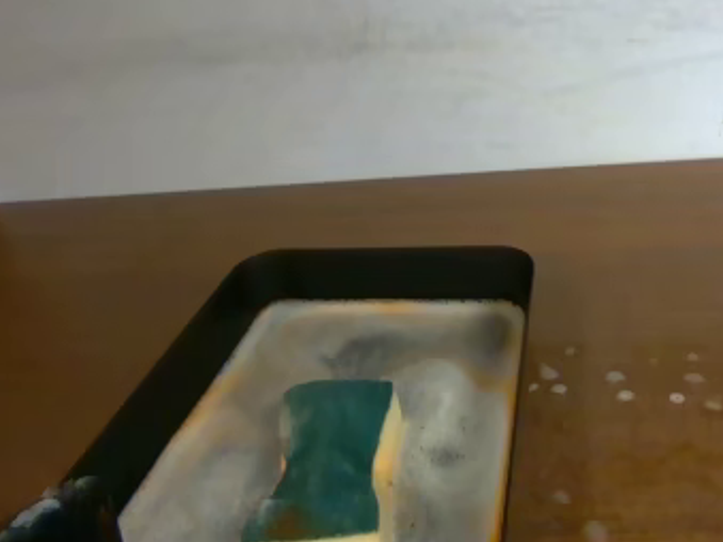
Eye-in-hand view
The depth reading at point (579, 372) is 0.364m.
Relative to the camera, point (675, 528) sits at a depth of 0.270m.
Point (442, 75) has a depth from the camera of 0.581m.
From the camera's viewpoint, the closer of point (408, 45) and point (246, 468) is point (246, 468).
